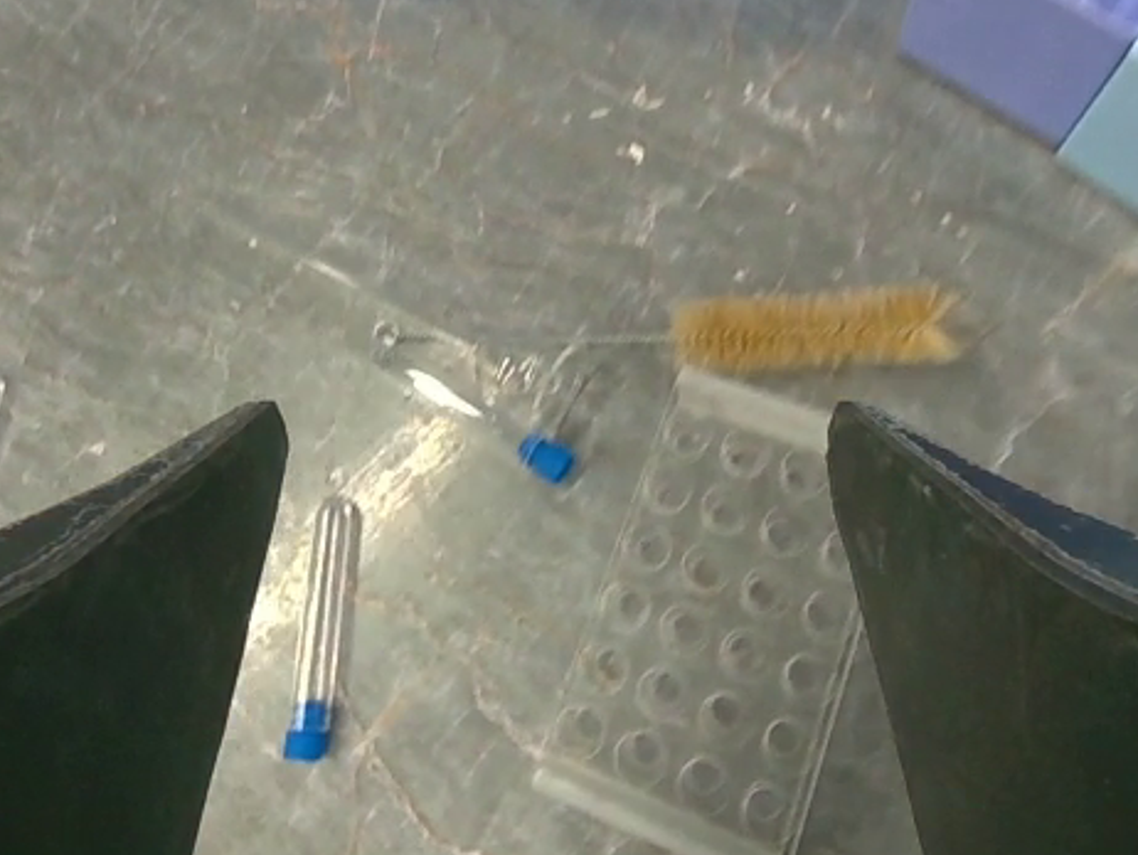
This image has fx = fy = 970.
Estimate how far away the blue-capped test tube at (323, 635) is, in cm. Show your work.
Physical span: about 8.5 cm
Edges: (307, 759), (342, 498)
Span in the image = sqrt((342 - 307)^2 + (759 - 498)^2) = 263 px
Distance = focal length * physical span / span in the image = 970 * 8.5 / 263 = 31.3 cm
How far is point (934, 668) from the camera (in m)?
0.109
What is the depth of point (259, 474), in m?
0.139
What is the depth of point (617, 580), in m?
0.294
